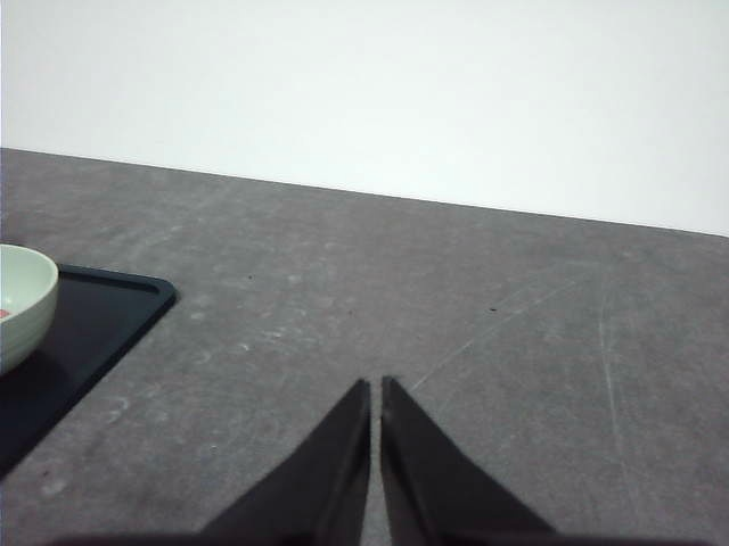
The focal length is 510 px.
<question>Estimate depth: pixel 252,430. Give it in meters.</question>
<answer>Approx. 0.309m.</answer>
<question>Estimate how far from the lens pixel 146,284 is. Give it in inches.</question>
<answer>Approx. 17.1in.</answer>
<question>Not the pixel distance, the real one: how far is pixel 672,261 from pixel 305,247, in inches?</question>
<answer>Approx. 17.1in.</answer>
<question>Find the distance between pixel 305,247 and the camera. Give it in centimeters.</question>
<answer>Approx. 55.4cm.</answer>
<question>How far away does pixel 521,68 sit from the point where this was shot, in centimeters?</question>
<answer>Approx. 65.1cm.</answer>
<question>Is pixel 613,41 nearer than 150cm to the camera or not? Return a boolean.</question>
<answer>True</answer>
